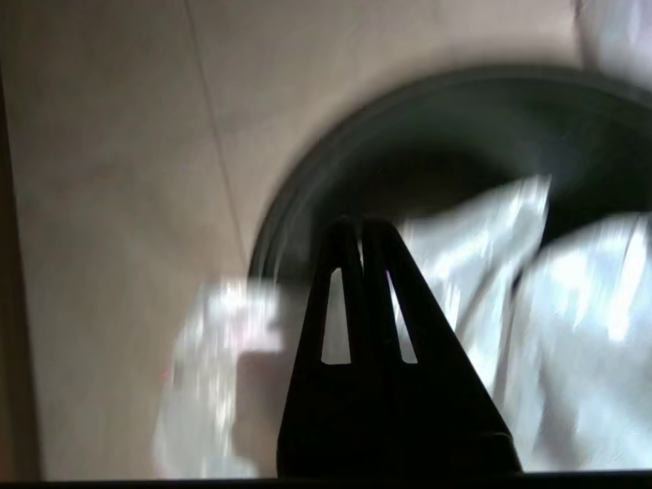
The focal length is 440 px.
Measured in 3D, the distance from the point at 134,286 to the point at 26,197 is 0.205 m.
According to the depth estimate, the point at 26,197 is 0.571 m from the camera.
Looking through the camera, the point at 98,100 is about 0.571 m away.
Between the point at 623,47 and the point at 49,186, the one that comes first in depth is the point at 623,47.
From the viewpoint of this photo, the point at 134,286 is 0.526 m away.
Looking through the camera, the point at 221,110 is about 0.538 m away.
